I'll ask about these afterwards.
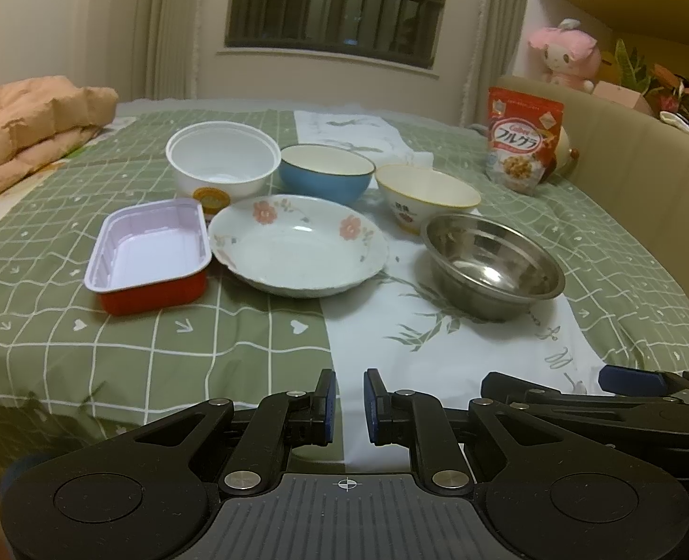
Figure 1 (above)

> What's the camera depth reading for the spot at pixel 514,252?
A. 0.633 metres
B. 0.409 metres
B
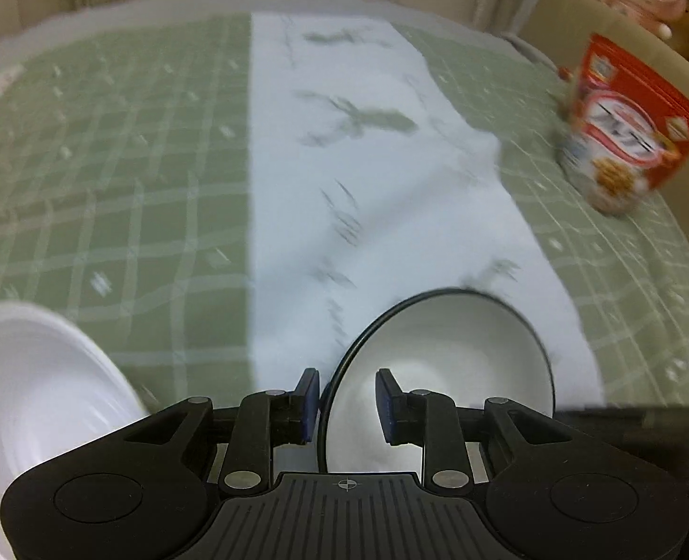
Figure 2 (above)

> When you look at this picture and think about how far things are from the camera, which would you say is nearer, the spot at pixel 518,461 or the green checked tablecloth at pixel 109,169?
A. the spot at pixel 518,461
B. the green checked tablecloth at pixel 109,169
A
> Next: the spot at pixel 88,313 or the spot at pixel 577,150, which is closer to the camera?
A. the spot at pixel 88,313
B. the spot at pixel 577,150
A
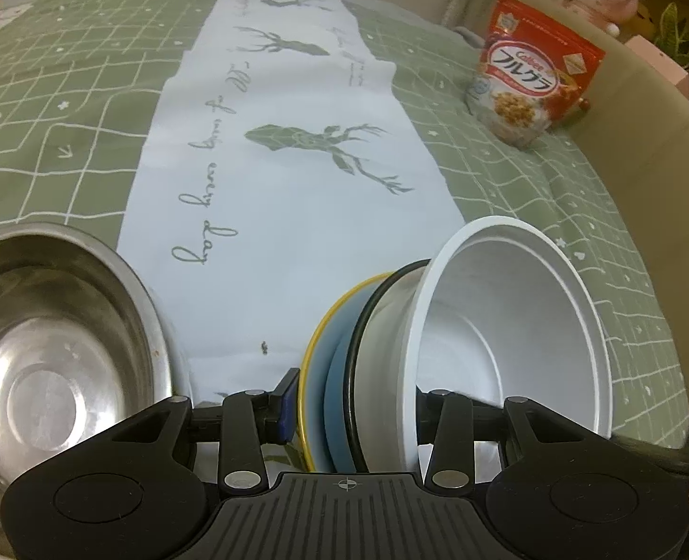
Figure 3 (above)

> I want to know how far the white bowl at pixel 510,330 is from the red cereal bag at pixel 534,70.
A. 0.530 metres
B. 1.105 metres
A
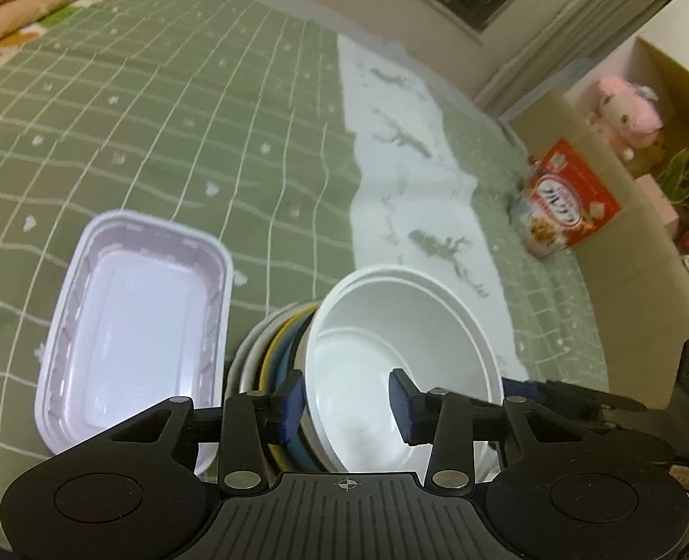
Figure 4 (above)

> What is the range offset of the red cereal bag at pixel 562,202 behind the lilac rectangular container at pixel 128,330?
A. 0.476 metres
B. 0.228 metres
A
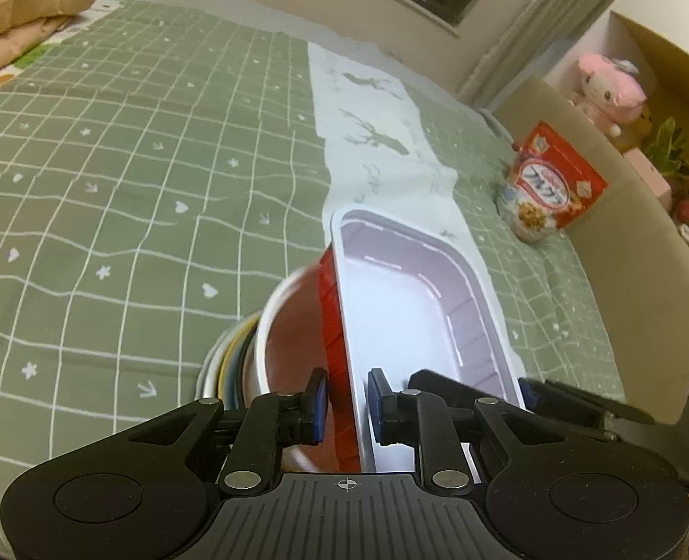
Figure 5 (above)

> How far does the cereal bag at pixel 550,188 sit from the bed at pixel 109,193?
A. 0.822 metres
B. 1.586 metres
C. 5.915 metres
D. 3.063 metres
A
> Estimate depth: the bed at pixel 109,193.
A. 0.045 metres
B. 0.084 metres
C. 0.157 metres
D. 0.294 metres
D
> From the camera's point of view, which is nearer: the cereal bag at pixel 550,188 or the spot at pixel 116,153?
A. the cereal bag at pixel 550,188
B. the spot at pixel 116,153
B
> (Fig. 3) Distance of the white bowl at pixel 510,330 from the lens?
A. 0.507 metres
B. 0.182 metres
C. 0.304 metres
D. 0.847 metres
B
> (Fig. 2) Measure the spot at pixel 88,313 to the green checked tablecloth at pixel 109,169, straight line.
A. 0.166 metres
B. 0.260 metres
A
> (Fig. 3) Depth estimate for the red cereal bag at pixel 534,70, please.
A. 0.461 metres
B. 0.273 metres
A
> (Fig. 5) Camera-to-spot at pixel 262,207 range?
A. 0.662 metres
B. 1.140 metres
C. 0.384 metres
C
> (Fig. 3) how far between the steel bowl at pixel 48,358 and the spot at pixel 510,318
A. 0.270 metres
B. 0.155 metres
A
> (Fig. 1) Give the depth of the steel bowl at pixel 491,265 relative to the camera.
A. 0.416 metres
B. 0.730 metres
A
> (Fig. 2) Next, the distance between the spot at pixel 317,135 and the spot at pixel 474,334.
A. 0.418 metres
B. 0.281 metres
B
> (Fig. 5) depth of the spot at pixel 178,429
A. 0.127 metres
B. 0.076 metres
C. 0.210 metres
B
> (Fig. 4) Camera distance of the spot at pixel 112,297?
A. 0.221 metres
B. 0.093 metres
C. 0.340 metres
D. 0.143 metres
A
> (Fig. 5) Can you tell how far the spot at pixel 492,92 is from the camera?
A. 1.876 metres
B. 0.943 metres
A
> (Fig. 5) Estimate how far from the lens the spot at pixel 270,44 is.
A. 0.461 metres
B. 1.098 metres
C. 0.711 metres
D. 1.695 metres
C
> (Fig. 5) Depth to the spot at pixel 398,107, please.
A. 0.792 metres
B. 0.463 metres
A
